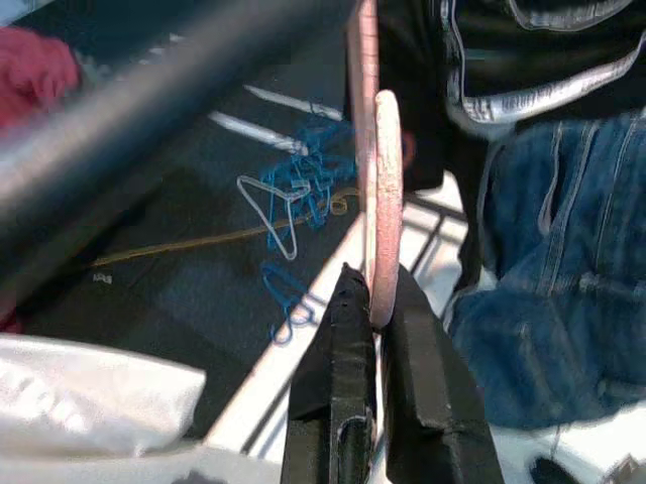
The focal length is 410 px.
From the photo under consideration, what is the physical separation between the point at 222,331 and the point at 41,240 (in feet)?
3.151

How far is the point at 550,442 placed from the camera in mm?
772

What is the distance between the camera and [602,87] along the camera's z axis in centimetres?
46.7

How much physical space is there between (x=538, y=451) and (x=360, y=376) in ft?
2.929

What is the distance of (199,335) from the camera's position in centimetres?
100.1

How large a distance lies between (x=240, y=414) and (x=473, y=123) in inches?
29.76

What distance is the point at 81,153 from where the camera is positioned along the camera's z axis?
0.221ft

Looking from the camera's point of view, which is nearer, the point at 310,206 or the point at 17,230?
the point at 17,230

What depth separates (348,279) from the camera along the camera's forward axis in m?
0.084

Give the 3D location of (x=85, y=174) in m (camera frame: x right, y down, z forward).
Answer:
(-0.052, -0.015, 0.088)

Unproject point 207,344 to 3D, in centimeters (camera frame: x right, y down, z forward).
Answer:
(-28.8, 24.7, 98.7)

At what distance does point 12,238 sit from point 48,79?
109.1cm

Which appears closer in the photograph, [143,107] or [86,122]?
[86,122]

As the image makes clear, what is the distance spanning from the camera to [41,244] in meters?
0.087

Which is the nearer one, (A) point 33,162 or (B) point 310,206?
(A) point 33,162

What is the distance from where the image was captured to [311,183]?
122.1 cm

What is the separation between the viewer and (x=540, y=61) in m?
0.453

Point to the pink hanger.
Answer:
(383, 202)
